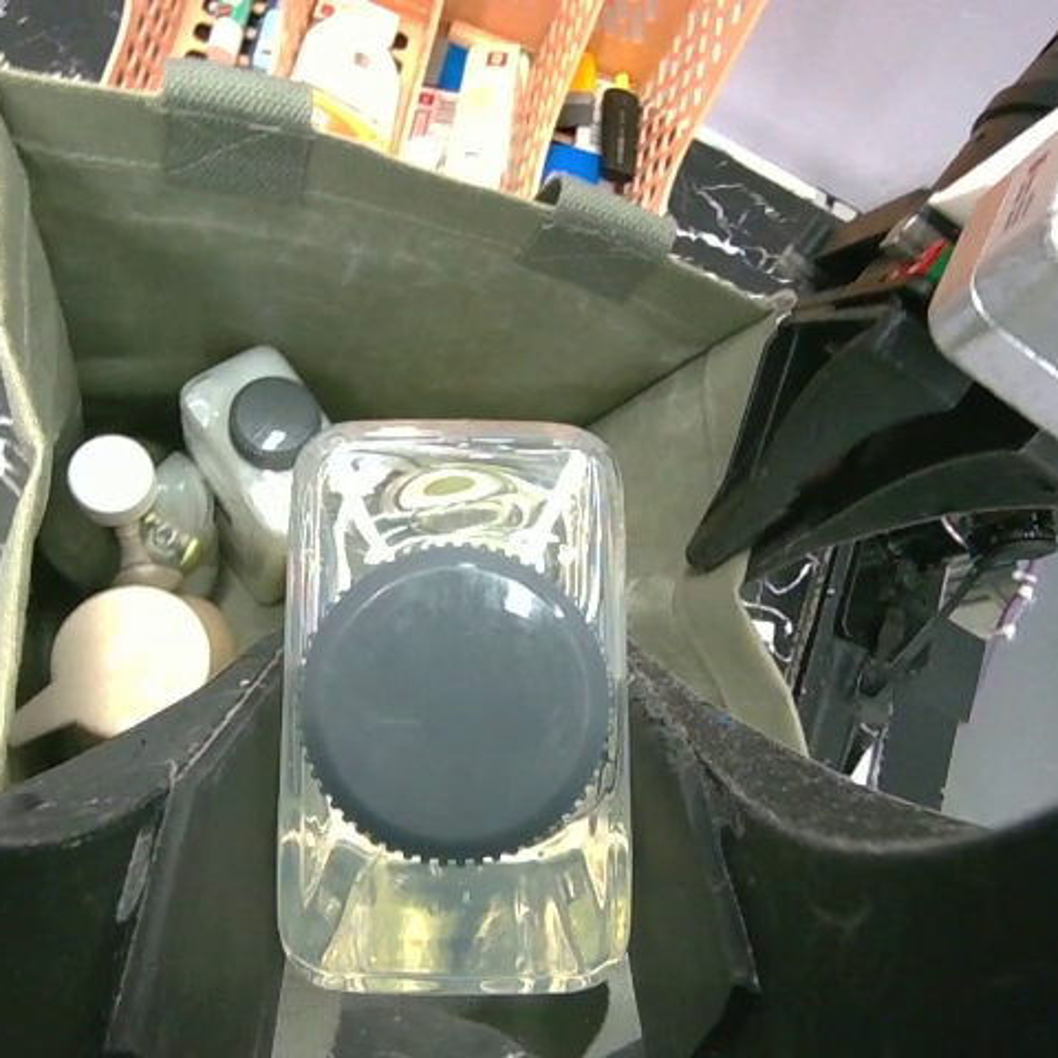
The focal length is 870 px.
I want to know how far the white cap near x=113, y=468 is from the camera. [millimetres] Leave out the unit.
323

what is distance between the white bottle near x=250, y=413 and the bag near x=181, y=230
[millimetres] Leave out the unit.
78

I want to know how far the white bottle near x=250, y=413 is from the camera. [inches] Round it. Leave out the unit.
13

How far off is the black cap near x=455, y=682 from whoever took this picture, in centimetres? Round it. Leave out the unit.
9

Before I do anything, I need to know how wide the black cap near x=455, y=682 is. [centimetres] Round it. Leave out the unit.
3

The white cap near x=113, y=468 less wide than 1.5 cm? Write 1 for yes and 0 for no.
0

